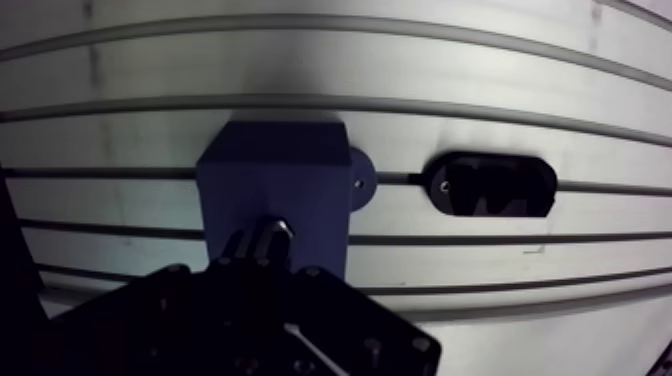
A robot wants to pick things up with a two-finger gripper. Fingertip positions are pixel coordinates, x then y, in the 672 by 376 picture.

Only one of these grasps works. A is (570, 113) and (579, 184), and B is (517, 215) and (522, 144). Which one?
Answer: B

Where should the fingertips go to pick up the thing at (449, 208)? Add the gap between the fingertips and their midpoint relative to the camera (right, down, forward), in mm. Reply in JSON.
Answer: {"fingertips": [[513, 138], [518, 220]], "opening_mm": 67, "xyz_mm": [131, -12, 249]}

